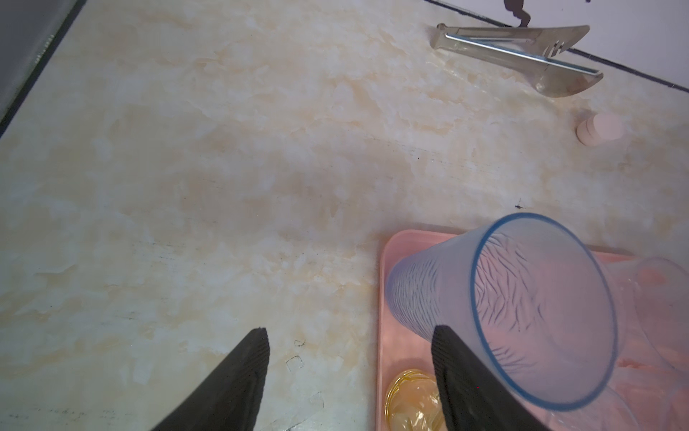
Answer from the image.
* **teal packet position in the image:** no teal packet in view
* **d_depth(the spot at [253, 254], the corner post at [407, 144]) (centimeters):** can't see any corner post
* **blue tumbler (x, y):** [523, 299]
